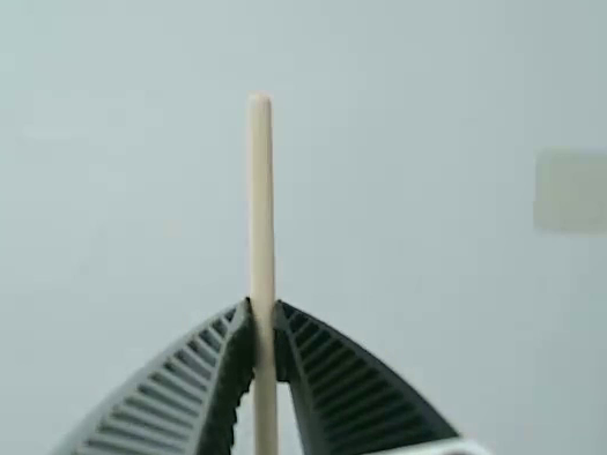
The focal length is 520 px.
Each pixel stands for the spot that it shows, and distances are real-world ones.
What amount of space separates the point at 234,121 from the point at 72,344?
0.187 m

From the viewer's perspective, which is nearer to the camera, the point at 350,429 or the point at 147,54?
the point at 350,429

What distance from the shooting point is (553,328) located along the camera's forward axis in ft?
1.217

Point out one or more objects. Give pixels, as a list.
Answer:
- chopstick [263,207]

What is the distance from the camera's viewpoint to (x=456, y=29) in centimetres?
35.8

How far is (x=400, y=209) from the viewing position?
1.190 feet

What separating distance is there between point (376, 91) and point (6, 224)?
0.267m

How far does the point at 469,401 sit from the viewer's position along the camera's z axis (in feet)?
1.220

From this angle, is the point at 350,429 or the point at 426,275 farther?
the point at 426,275

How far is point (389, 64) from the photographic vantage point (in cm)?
35.9

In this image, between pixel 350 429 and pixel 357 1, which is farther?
pixel 357 1

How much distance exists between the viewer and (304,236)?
14.21 inches

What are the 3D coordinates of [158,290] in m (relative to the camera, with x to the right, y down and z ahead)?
(-0.099, 0.043, 0.359)

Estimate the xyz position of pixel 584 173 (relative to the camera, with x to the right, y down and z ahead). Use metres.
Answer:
(0.197, -0.038, 0.364)

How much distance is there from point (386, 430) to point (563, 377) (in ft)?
1.134

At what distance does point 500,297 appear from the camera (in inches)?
14.51

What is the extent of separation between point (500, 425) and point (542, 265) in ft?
0.389

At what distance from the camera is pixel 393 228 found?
363 mm
